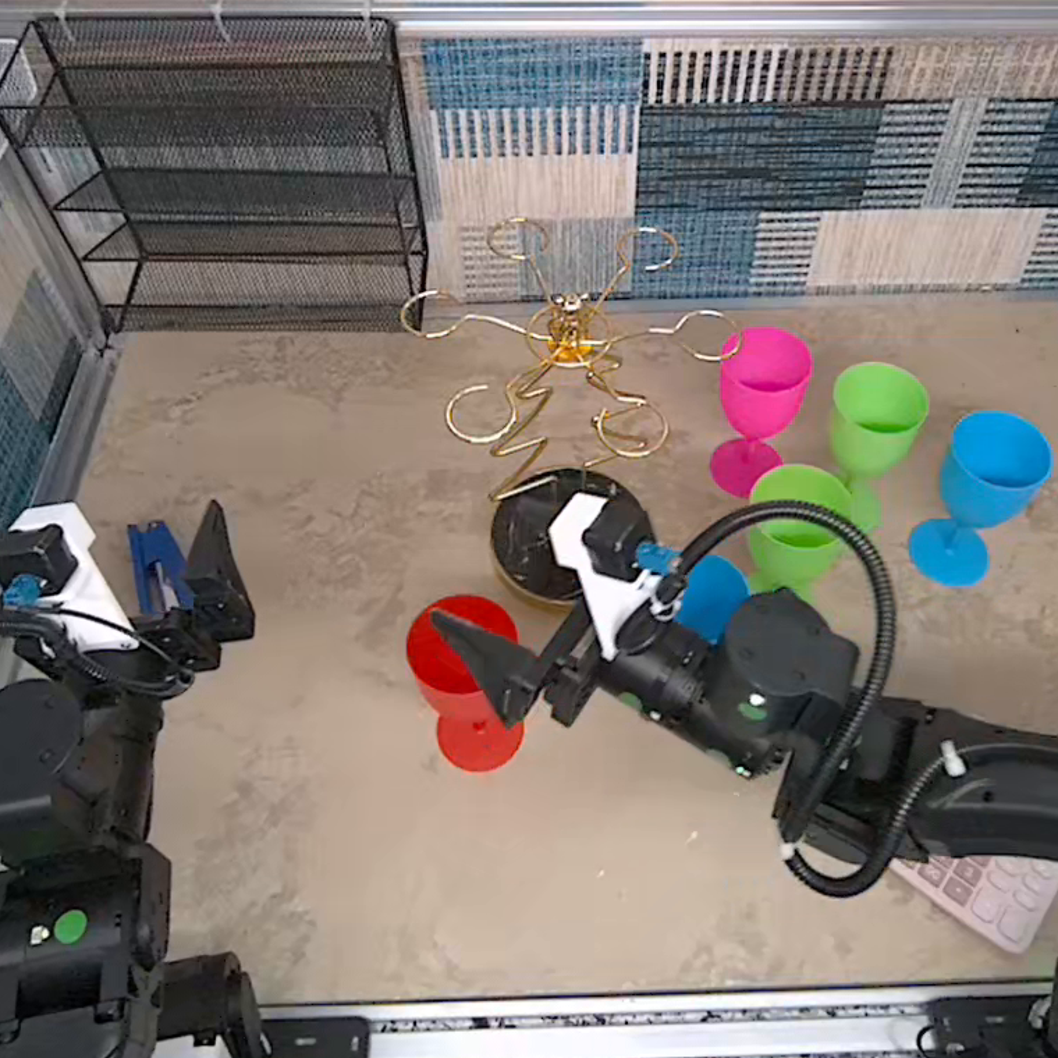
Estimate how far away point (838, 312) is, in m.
1.222
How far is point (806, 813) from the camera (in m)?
0.540
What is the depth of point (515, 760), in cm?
89.9
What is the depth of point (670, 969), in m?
0.794
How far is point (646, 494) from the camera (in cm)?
105.1
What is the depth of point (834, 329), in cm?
120.7
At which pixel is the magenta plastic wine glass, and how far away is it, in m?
(764, 384), 0.949 m
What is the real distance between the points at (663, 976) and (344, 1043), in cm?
23.6
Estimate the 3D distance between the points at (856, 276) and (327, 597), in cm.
70.7
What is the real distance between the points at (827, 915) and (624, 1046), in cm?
18.2
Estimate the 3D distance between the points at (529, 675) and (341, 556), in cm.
49.7
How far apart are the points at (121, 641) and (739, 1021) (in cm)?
53.1
